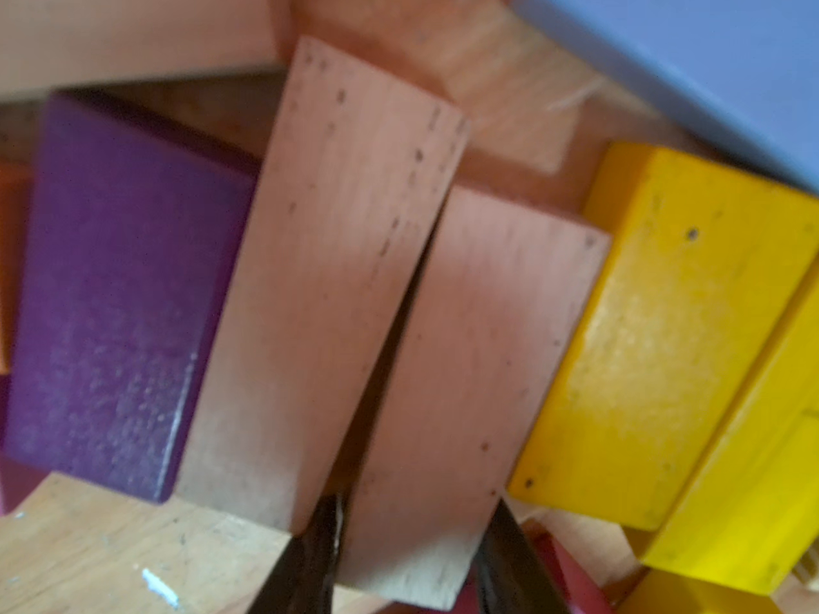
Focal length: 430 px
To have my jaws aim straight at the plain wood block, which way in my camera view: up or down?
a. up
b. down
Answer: a
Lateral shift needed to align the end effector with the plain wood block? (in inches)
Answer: 0.4in to the right.
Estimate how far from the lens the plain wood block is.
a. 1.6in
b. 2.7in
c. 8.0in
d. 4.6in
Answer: b
